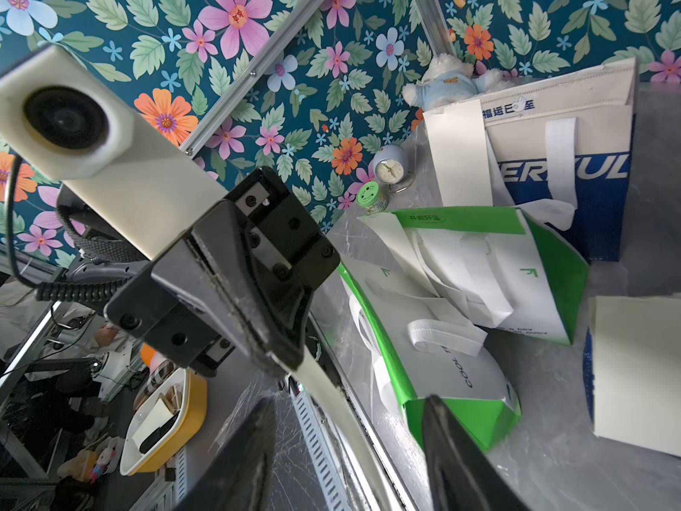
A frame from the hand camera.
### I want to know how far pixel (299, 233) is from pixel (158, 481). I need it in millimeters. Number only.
914

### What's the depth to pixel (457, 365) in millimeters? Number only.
290

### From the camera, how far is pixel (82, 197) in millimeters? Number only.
119

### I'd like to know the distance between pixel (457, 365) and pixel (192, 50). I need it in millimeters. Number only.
707

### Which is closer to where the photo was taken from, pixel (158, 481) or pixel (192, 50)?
pixel (192, 50)

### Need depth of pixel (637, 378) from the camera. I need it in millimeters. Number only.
190

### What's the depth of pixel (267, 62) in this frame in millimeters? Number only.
609

